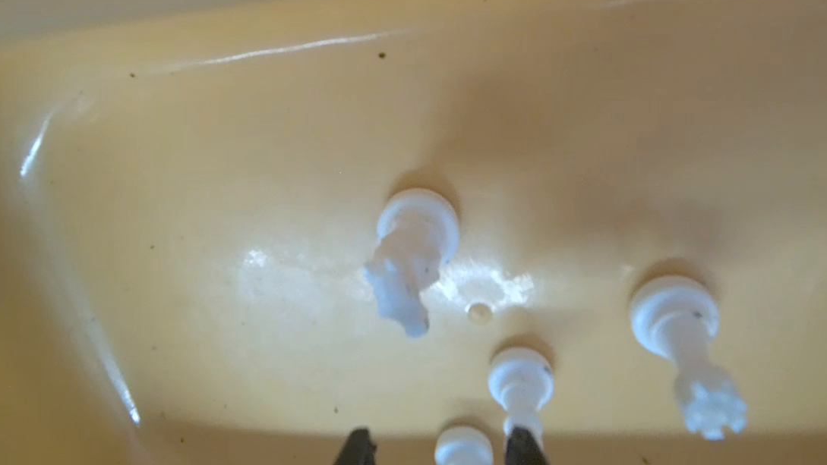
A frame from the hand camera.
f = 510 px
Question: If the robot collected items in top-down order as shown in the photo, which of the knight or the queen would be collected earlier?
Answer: the knight

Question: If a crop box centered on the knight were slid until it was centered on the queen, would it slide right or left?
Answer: right

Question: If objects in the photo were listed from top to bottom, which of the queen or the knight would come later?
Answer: the queen

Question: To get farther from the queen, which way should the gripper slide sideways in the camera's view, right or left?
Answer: left

